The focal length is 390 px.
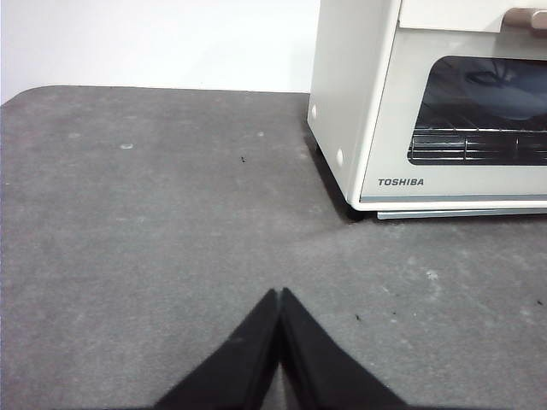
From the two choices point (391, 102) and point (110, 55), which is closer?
point (391, 102)

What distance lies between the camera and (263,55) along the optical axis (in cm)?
68.6

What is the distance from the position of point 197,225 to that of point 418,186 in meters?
0.205

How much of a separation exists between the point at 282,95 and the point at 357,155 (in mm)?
429

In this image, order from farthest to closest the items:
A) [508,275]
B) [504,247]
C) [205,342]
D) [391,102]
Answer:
[504,247]
[508,275]
[391,102]
[205,342]

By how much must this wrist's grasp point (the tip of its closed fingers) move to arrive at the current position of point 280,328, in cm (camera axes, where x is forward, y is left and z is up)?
(-1.8, 0.1, -0.4)

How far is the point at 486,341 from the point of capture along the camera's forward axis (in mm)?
273

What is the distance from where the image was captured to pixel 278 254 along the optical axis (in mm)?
335

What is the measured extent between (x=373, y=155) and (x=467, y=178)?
0.096m

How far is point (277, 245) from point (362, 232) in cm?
8.6

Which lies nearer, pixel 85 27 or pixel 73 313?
pixel 73 313

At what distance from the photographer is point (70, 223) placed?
0.351 meters

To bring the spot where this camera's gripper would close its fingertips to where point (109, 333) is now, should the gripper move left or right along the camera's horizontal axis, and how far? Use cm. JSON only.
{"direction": "left", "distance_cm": 11.3}

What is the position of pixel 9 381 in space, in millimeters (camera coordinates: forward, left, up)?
(223, 156, -102)

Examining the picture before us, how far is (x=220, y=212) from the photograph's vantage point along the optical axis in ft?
1.258

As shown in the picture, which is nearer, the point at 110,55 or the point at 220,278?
the point at 220,278

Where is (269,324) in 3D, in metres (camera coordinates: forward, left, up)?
(0.097, 0.003, -0.030)

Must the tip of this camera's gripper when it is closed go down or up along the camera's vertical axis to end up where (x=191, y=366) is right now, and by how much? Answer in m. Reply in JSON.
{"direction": "down", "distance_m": 0.069}

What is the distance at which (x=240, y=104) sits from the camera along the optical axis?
25.88 inches

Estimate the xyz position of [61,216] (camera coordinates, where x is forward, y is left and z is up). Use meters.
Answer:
(0.359, 0.202, -0.010)

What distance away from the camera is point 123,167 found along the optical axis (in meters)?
0.446

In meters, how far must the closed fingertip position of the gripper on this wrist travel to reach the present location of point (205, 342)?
0.154

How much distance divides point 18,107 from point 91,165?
0.243 metres

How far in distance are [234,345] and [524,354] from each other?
0.261 meters

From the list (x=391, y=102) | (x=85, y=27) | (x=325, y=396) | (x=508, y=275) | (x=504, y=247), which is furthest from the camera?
(x=85, y=27)

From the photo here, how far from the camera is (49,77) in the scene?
0.665 meters

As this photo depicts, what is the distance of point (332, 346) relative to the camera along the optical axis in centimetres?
8.3
